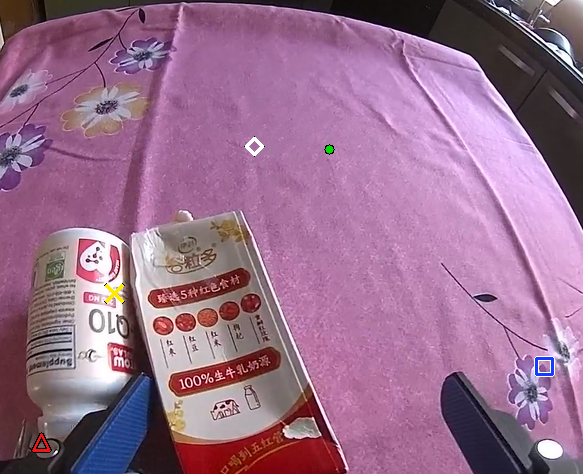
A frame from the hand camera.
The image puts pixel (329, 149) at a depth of 9.5 inches.
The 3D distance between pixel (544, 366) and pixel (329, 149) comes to 8.5 inches.
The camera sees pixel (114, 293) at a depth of 4.5 inches.
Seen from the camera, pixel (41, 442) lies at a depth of 2.3 inches.
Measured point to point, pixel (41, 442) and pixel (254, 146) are 8.1 inches apart.
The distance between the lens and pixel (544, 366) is 6.9 inches.
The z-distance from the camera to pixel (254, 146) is 9.0 inches.
